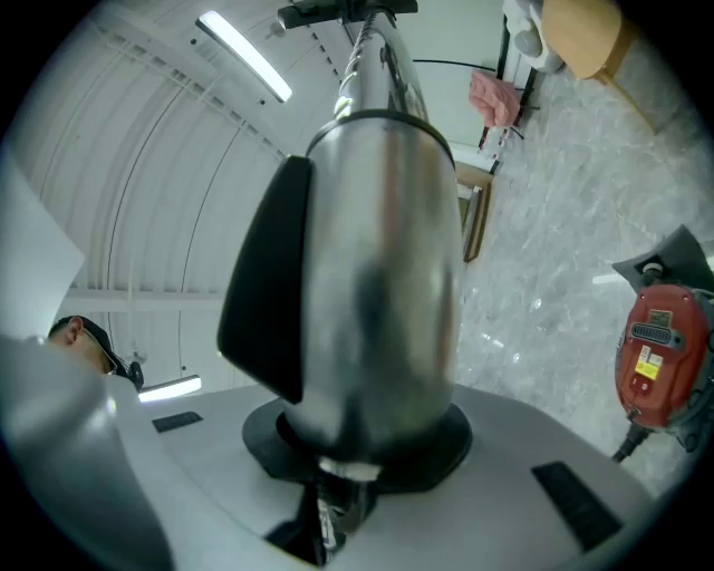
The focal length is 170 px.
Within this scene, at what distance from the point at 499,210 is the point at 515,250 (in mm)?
1267

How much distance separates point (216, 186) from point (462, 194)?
16.902ft

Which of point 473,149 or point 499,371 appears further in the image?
point 473,149

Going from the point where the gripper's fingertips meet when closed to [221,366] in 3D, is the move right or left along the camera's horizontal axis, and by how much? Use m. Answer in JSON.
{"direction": "left", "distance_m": 1.897}

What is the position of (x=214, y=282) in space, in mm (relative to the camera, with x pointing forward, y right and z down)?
(1548, -1599, -27)

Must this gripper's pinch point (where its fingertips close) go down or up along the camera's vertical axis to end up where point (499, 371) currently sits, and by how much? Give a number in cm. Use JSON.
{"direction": "down", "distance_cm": 72.3}

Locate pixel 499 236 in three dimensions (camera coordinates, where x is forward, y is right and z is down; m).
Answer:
(2.098, 2.133, -0.735)

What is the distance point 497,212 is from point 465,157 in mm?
1463

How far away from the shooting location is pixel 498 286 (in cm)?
177.9

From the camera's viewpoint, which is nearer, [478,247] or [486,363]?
[486,363]

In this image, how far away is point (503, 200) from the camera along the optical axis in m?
2.113

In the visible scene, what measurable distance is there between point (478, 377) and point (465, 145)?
156.87 inches

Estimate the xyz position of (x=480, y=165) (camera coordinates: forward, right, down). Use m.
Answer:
(2.701, 2.580, -2.550)

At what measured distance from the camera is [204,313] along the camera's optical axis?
59.05 inches

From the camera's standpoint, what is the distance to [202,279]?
1402 mm

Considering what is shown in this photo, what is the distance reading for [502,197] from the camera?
215.5 cm

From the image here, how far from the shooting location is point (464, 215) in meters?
3.924

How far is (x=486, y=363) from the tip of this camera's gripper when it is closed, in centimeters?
203.2

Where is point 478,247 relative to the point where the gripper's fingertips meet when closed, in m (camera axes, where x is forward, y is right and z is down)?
(2.899, 2.433, -0.832)

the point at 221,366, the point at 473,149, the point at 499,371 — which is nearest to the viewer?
the point at 499,371

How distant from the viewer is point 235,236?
5.266 ft

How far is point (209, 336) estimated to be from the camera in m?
1.604

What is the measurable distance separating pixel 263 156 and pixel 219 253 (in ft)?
3.870

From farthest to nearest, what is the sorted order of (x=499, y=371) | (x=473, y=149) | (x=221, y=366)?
(x=473, y=149)
(x=221, y=366)
(x=499, y=371)

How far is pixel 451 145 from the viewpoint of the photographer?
2622 mm

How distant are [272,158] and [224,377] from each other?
2999 mm

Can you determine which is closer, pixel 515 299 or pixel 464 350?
pixel 515 299
